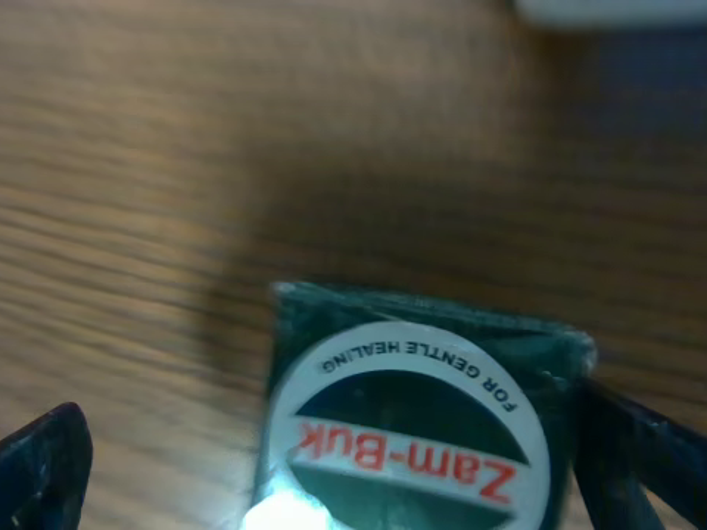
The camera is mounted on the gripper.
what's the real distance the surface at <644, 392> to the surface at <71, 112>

17.2 centimetres.

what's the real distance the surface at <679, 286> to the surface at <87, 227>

15.5 centimetres.

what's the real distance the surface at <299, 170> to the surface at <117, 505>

10.8 centimetres.

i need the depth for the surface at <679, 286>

11.5 centimetres.

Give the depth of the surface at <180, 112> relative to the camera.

13.4 centimetres.

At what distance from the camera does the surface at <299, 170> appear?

12.8 centimetres.

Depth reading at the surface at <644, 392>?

11.4 centimetres.

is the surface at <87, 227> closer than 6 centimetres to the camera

Nope.

